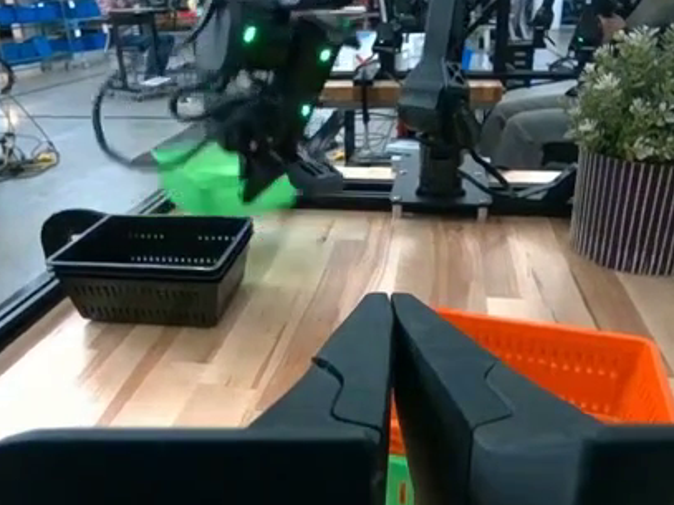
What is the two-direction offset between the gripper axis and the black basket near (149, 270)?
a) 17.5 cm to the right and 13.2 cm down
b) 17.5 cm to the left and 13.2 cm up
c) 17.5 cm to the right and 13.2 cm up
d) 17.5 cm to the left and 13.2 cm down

d

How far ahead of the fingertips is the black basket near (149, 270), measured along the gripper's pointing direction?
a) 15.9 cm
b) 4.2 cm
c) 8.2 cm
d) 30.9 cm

d

